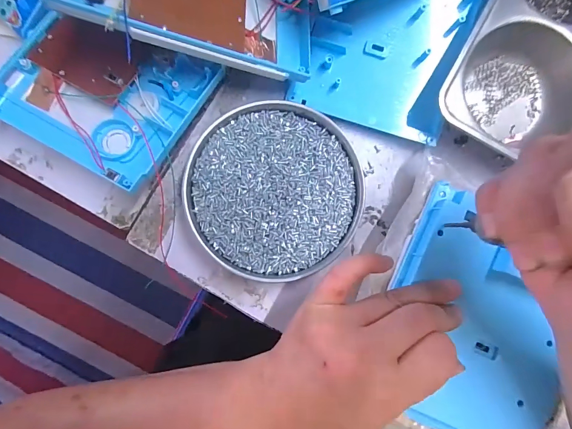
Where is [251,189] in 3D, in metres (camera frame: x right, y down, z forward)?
(-0.028, -0.020, 0.280)

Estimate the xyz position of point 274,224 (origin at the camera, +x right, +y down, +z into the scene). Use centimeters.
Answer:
(-1.0, 0.8, 28.1)

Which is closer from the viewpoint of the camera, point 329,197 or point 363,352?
point 363,352

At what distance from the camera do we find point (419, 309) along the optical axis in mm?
199

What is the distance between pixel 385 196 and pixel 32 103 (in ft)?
0.93

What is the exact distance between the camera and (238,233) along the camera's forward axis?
11.00 inches

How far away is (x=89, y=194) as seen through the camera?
11.07 inches

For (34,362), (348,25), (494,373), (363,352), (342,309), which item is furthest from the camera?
(34,362)

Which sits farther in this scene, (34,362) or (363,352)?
(34,362)

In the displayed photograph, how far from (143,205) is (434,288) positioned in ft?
0.74

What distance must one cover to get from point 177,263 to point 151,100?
0.13m

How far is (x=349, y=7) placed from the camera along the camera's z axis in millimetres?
278

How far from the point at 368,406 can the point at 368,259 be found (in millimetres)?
79

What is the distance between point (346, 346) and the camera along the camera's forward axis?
0.18m

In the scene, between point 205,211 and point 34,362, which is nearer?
point 205,211

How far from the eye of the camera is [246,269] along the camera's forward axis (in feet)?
0.90

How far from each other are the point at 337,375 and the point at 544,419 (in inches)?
6.32

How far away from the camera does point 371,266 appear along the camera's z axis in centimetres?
21.2

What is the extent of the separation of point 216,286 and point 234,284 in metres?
0.01

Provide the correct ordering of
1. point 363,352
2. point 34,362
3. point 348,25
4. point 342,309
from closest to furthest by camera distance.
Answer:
point 363,352 < point 342,309 < point 348,25 < point 34,362

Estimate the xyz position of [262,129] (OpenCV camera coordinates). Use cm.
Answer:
(-1.9, -6.8, 27.8)

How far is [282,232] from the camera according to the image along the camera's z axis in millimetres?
279

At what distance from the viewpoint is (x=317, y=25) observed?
279 millimetres
